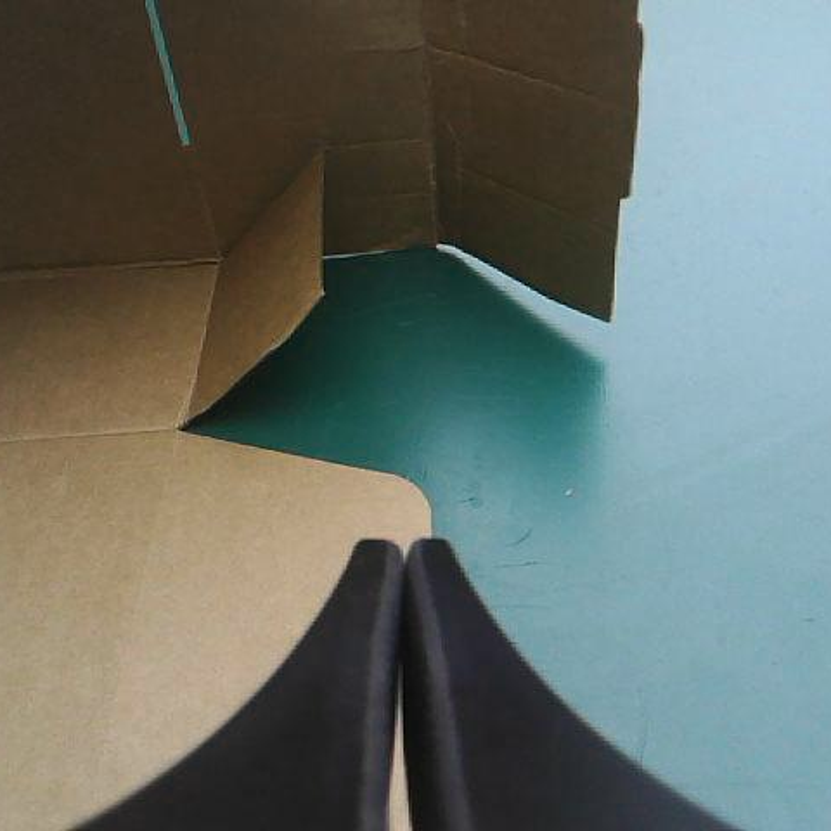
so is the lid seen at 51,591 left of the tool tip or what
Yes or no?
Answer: Yes
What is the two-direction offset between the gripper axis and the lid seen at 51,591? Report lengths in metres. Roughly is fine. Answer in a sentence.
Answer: To line the gripper up with the lid seen at 51,591 in its own frame, it should move 0.11 metres left and 0.09 metres down.
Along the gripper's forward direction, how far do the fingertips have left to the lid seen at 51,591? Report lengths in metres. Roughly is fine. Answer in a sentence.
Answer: Along where the gripper points, the separation between its tips and the lid seen at 51,591 is 0.14 metres.
